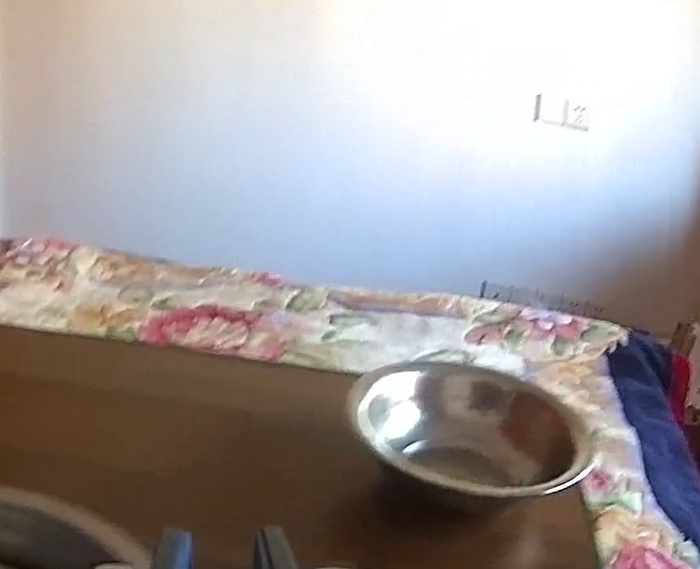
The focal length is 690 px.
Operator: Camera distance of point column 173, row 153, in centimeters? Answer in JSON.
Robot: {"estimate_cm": 212.5}
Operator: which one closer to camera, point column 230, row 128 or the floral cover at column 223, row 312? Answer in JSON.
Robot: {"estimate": "floral cover at column 223, row 312"}
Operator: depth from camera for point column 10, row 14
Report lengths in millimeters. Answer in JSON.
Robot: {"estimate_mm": 2038}
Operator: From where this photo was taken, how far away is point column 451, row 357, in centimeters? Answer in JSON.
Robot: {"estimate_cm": 119.4}
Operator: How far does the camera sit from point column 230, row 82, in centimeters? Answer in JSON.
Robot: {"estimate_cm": 204.1}
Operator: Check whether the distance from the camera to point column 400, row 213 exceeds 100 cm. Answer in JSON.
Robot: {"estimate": true}
